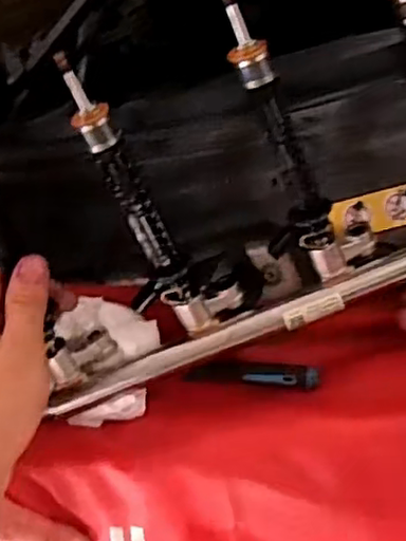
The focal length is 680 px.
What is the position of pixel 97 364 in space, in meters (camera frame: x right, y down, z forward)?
(-0.066, 0.058, 0.446)

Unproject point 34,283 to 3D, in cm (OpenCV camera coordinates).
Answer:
(-9.5, 0.7, 39.7)

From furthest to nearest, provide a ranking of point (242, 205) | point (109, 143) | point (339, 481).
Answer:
point (242, 205) > point (339, 481) > point (109, 143)

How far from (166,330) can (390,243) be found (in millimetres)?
157

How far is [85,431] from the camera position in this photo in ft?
1.468

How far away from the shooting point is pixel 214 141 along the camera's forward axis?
0.428 meters

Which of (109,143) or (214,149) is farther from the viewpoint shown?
(214,149)

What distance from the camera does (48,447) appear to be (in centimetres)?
44.2

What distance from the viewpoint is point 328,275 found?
421mm

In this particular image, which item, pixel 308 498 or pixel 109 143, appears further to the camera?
pixel 308 498

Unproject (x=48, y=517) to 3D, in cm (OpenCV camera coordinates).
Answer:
(-9.1, 14.5, 42.7)

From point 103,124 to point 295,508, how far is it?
0.800ft

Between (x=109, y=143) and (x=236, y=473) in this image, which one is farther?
(x=236, y=473)

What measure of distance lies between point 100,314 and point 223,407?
99 millimetres

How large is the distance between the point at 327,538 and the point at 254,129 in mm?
251

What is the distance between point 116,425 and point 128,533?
0.062 m

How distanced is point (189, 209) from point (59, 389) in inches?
5.55

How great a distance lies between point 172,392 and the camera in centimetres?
45.5

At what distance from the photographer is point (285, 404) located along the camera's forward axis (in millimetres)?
423

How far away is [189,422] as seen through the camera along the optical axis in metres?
0.431

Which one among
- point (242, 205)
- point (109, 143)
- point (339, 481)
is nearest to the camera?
point (109, 143)

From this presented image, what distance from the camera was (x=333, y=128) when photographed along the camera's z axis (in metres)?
0.409

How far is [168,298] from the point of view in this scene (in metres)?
0.420
